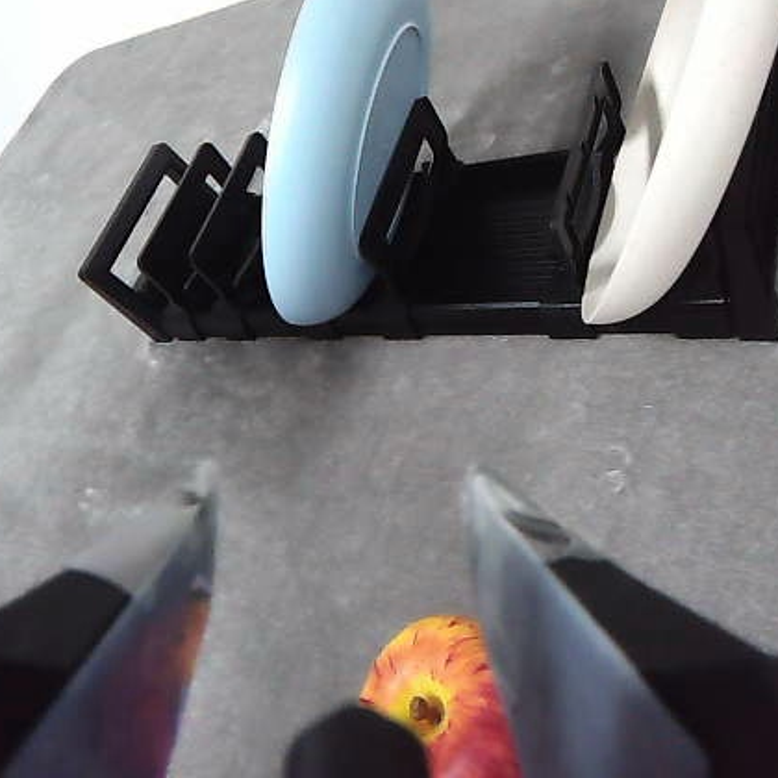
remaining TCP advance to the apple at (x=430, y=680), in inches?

4.2 inches

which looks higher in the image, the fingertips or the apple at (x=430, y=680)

the fingertips

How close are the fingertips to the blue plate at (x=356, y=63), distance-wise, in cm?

25.3 centimetres

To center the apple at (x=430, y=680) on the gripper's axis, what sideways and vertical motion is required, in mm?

right 30 millimetres; down 141 millimetres

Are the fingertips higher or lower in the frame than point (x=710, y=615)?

higher

